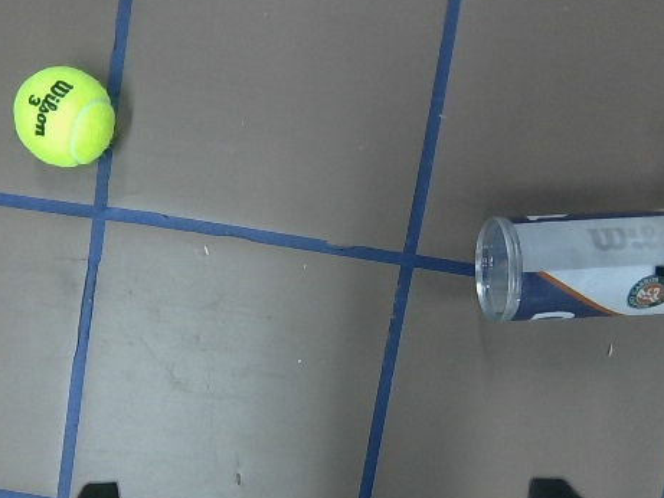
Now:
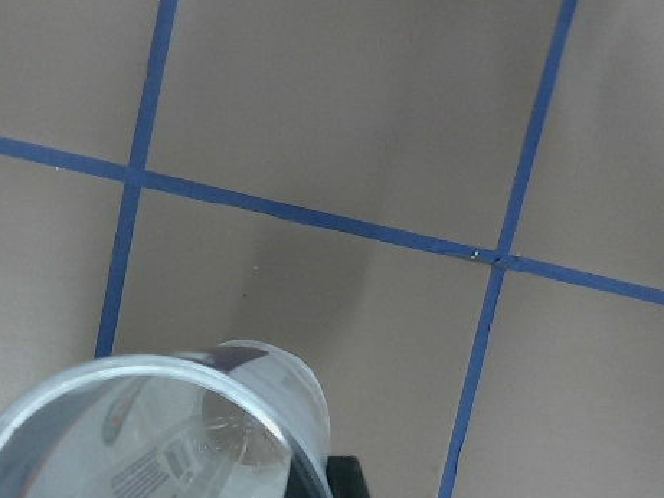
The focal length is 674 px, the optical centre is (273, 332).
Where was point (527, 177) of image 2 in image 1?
out of view
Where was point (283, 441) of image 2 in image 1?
moved
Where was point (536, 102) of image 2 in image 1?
out of view
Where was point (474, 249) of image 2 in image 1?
out of view
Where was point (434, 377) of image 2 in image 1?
out of view
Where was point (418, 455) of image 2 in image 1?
out of view
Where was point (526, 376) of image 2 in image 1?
out of view
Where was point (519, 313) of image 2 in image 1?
out of view
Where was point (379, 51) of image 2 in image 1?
out of view
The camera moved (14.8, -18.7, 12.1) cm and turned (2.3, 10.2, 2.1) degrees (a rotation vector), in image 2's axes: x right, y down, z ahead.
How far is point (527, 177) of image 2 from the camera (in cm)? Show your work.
In image 1: out of view, so can't triangulate
Estimated depth: about 43.5 cm
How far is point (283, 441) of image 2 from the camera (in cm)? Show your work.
In image 1: it moved, so can't triangulate
Estimated depth: about 14.7 cm
